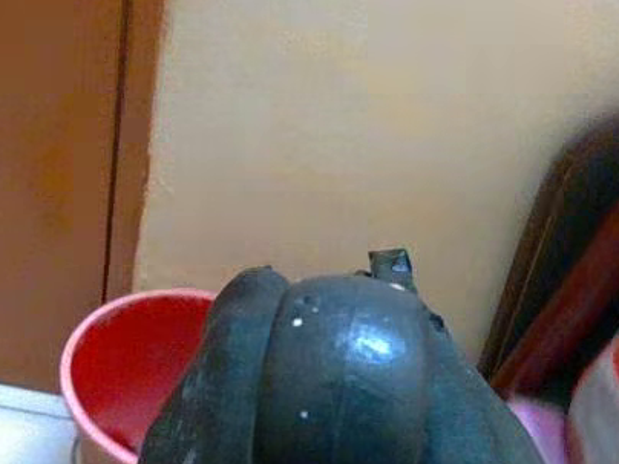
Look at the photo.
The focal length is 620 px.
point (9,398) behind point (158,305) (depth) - 15.9 centimetres.
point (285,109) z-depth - 64.9 centimetres.
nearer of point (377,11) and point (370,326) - Point (370,326).
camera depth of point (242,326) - 7.0 centimetres.
